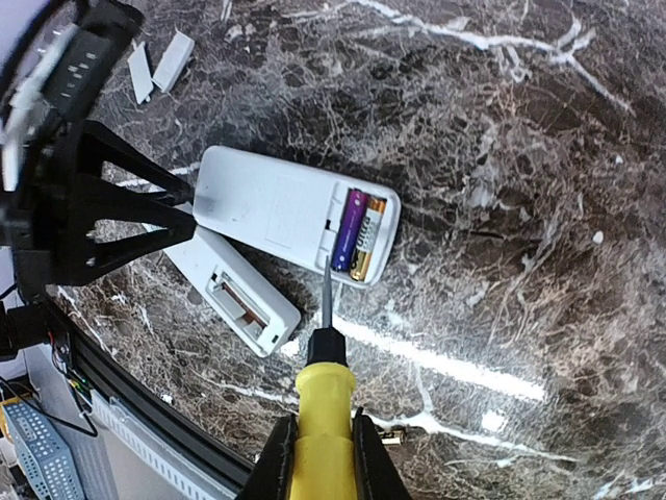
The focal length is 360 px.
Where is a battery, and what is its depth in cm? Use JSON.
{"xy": [370, 224], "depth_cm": 18.1}
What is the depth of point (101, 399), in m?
0.37
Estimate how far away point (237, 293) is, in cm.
22.5
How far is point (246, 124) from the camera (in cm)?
22.4
